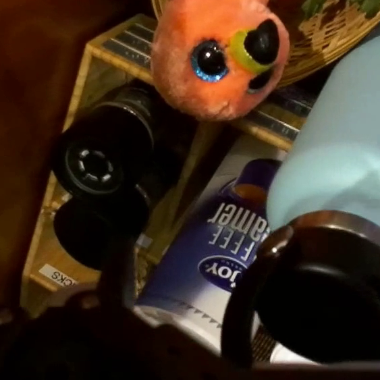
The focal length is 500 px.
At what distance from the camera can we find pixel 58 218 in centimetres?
35.8

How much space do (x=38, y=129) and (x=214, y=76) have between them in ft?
0.508

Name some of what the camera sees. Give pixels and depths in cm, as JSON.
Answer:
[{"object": "dark cap", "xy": [329, 299], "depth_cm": 15.1}]

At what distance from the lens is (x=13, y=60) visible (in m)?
0.295

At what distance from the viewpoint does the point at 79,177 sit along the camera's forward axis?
332 millimetres

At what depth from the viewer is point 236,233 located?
32.3 centimetres

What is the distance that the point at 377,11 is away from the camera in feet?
0.965

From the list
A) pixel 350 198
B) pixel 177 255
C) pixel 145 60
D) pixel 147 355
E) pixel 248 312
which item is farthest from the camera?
pixel 145 60

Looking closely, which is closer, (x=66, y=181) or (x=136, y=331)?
(x=136, y=331)

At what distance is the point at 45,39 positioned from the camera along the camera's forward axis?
316mm

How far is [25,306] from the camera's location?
48.8 cm

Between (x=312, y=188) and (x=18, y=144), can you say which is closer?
(x=312, y=188)

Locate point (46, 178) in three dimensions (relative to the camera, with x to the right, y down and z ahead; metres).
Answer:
(-0.122, -0.010, 0.417)

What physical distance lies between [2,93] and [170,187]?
15.0 centimetres

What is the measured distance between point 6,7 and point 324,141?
0.595 ft

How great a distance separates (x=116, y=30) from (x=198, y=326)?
0.228 m

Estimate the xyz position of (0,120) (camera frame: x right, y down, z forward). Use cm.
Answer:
(-11.9, -4.4, 31.1)

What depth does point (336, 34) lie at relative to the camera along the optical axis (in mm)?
316
